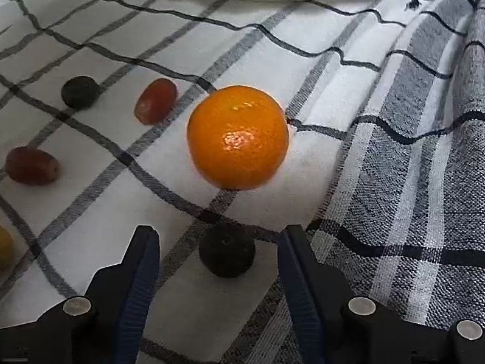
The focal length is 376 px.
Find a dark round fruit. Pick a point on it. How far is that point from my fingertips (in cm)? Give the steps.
Where the fingertips would meet: at (221, 236), depth ≈ 12.9 cm
Dark round fruit: at (227, 251), depth ≈ 13.7 cm
Forward = object depth - fingertip depth = 13.7 - 12.9 = 0.8 cm
Right of the fingertips ≈ 0.2 cm
Down from the fingertips ≈ 0.8 cm
Straight-line distance = √(forward² + right² + down²) = √(0.8² + 0.2² + 0.8²) = 1.1 cm
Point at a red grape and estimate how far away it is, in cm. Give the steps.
Pixel: (156, 100)
Edge pixels: (141, 122), (172, 81)
Size in the image = √((172 - 141)² + (122 - 81)²) = 51 px
Physical size ≈ 2.8 cm
Depth = focal length · physical size / size in the image = 376 · 2.8 / 51 = 20.6 cm
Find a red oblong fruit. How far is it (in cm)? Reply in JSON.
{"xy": [32, 166], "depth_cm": 16.9}
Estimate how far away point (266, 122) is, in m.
0.150
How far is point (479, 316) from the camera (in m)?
0.090
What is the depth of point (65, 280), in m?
0.141
